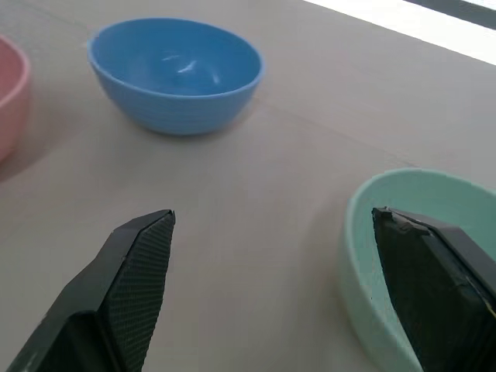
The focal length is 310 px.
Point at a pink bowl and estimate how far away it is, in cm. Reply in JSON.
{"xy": [16, 115], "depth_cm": 18.1}
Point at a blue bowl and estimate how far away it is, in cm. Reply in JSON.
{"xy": [181, 77], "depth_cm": 28.7}
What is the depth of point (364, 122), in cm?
32.7
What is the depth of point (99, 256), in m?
0.07
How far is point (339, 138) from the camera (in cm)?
29.9
